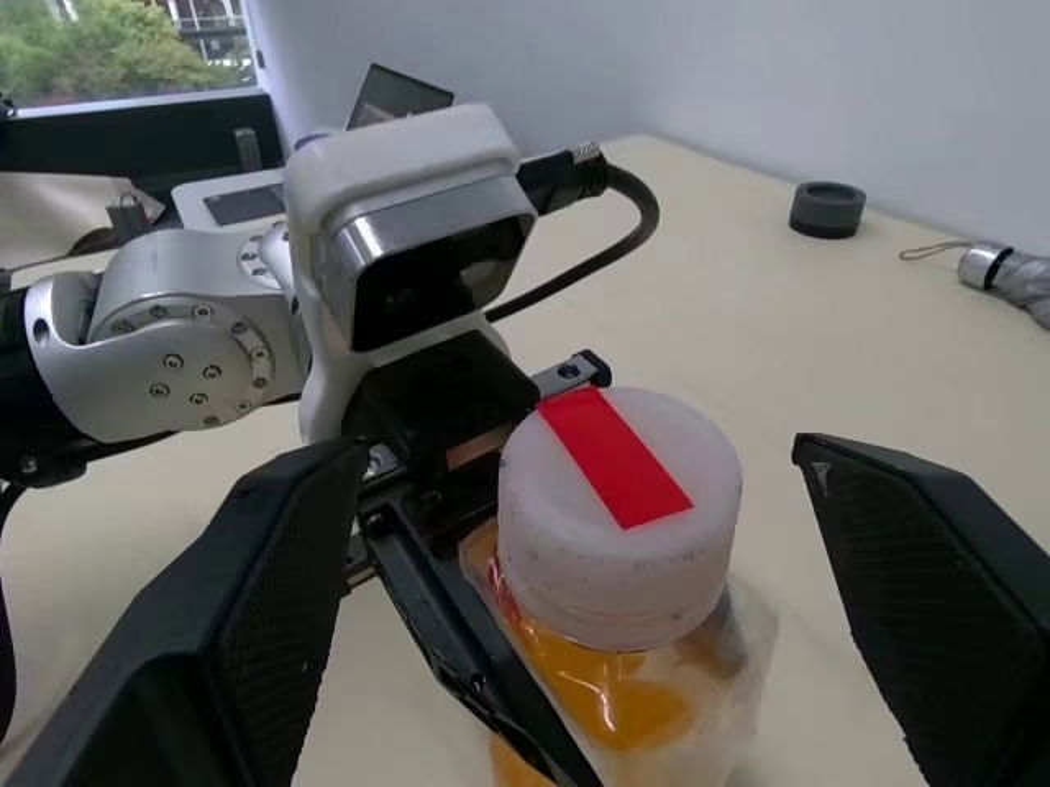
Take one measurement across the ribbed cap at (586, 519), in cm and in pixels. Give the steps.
True size ≈ 3.7 cm
Endpoints: (499, 519), (737, 519)
Size in pixels = 737 − 499 = 238 px
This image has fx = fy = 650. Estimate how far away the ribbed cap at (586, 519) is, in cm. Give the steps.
Depth = focal length × true size ÷ size in pixels = 650 × 3.7 ÷ 238 = 10.1 cm
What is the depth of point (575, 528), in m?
0.094
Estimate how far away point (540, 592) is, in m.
0.102
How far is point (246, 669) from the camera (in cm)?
6.2
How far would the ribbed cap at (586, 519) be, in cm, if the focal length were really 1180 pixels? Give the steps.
Depth = focal length × true size ÷ size in pixels = 1180 × 3.7 ÷ 238 = 18.3 cm
